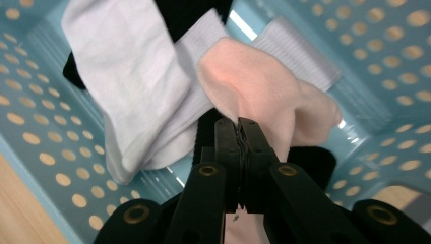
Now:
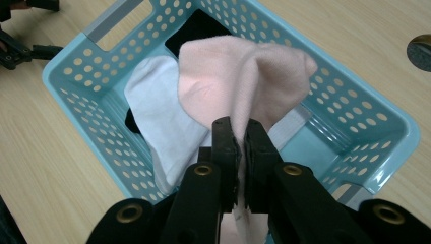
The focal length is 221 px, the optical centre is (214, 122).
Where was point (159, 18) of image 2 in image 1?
out of view
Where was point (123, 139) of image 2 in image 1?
[61, 99]
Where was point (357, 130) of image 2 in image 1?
[410, 102]
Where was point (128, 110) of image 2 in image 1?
[70, 54]
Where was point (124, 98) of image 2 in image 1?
[62, 34]
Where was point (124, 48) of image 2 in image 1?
out of view
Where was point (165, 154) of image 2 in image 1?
[122, 123]
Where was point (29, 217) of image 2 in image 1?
out of view
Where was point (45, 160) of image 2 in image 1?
out of view
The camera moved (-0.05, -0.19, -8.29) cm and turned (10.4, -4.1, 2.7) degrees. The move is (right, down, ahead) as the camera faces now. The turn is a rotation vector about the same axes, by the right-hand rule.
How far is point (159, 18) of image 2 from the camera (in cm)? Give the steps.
Match in image 1: out of view, so can't triangulate
Estimated depth ≈ 27.6 cm
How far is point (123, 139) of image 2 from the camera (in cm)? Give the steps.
Match in image 1: (61, 99)
Lens distortion: small
Without the rotation = (61, 99) rotated by (-10.4, 4.1, -2.7) degrees = (83, 146)
Disparity in x = 83 - 123 = -40 px
Pixels from centre = 83 - 214 = -131 px
Depth = (focal length · move right - pixels from centre · move ahead) / disparity = (221 · (-0.05) - (-131) · (-8.29)) / (-40) = (-11.05 - 1085.99) / (-40) = -1097.04 / (-40) = 27.4 cm
